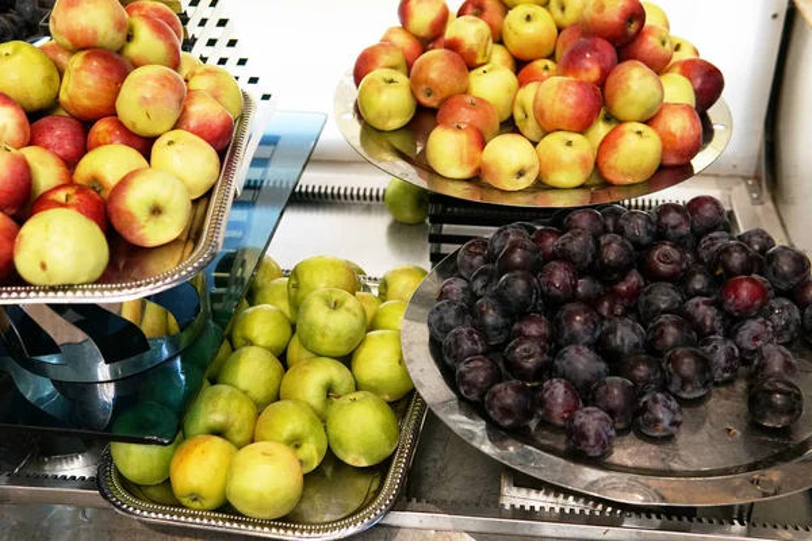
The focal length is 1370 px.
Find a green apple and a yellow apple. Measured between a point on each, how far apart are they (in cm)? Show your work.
Green apple: pixel (264, 480), depth ≈ 119.1 cm
Yellow apple: pixel (60, 249), depth ≈ 111.5 cm
Difference in the image plane ≈ 25.6 cm
Depth difference = 119.1 - 111.5 = 7.6 cm
Distance = sqrt(difference in the image plane^2 + depth difference^2) = sqrt(25.6^2 + 7.6^2) = 26.7 cm
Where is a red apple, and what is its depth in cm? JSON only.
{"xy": [73, 202], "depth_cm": 118.8}
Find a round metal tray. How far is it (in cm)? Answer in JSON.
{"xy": [418, 169], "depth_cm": 145.2}
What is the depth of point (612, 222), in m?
1.320
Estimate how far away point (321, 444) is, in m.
1.267
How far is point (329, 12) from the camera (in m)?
1.840
